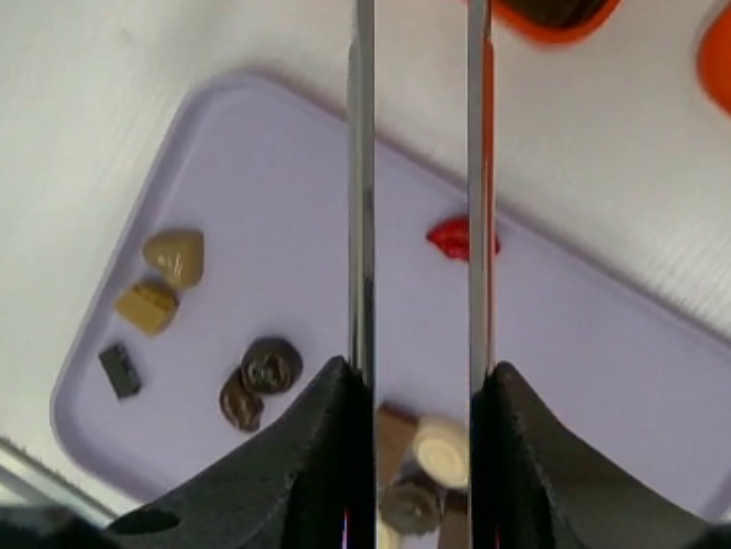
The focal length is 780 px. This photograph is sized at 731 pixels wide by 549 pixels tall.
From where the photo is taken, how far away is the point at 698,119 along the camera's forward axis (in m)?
0.317

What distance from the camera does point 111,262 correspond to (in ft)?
1.241

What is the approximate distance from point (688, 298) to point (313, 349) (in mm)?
175

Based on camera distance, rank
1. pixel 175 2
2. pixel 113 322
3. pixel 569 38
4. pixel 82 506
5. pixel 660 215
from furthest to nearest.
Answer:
pixel 82 506 → pixel 113 322 → pixel 175 2 → pixel 660 215 → pixel 569 38

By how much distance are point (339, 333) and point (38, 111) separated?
0.175 meters

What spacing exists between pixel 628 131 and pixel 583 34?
71 mm

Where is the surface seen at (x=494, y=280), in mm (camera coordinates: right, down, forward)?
(58, 3, 346)

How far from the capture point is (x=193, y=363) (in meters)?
0.389

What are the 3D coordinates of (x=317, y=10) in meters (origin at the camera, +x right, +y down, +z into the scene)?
(-0.020, -0.114, 0.340)

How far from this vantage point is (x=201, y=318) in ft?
1.255

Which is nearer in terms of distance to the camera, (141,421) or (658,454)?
(658,454)

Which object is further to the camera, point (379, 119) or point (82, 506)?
point (82, 506)

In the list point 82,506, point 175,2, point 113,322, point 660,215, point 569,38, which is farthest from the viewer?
point 82,506

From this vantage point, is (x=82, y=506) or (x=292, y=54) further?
(x=82, y=506)

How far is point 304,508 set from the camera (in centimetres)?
8.5

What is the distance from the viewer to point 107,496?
423 mm

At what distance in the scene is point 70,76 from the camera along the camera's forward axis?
370 mm

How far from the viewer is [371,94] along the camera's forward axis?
1.112 feet

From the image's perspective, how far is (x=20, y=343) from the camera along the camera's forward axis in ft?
1.341

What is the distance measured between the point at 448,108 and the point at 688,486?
20.8 centimetres

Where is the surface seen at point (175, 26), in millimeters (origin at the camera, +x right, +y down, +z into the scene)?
(-84, -110, 354)

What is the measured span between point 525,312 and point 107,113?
213 millimetres

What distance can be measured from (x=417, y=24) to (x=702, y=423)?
0.724ft
